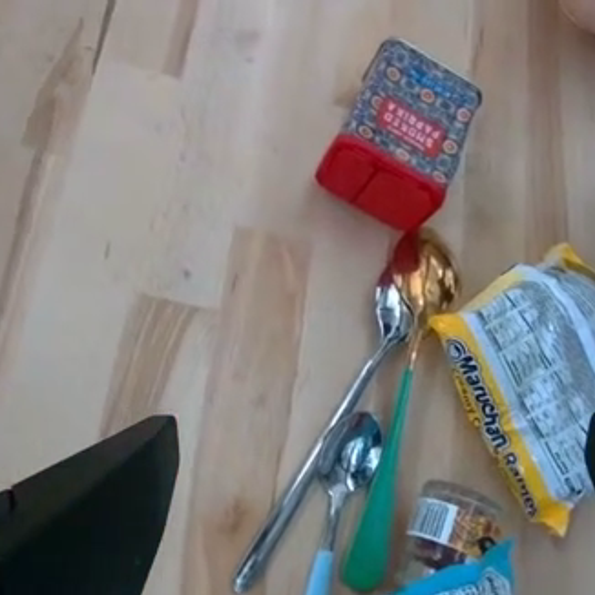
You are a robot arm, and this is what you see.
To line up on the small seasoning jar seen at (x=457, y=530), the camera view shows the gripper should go down.
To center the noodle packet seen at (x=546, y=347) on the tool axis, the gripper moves 10.1 centimeters to the right and 5.5 centimeters down.
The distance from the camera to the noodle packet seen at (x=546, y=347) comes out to 30.5 centimeters.
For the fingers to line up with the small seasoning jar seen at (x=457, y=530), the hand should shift 4.7 centimeters to the right.
